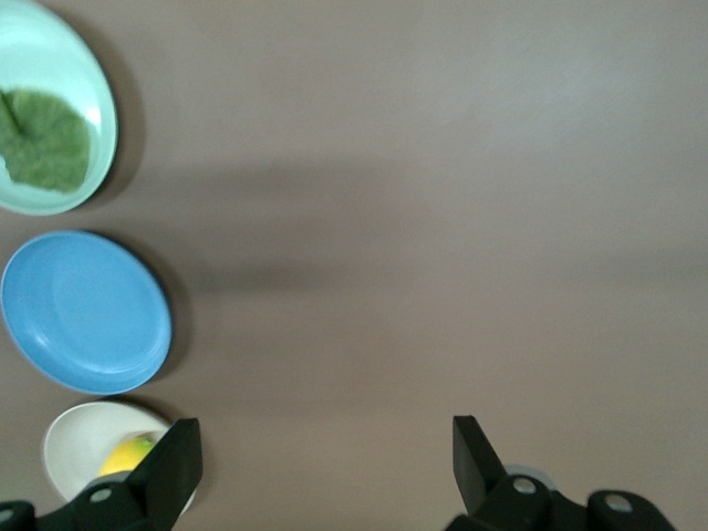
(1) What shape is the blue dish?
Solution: Round
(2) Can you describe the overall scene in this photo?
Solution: Three dishes are lined up along the left side of a plain, greyish-brown surface: a pale green one holding something green and leafy-looking, an empty blue one, and a white one with a yellow item in it. Black gripper parts reach in from the bottom edge. The rest of the surface is bare apart from soft shadows.
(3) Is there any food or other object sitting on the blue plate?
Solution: No, it's empty.
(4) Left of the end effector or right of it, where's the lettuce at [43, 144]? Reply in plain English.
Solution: Should be left.
